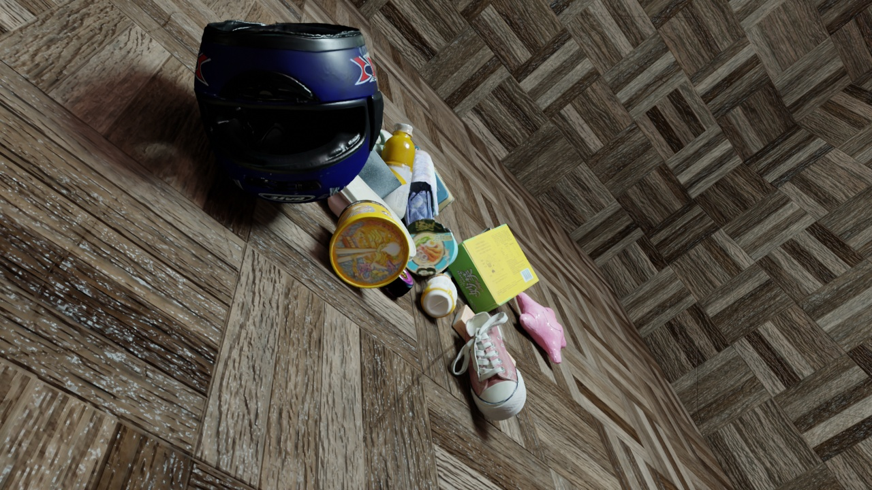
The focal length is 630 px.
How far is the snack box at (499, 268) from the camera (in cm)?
139.2
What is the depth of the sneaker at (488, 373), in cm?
104.7
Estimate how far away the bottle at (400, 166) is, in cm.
122.5
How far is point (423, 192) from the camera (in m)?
1.317
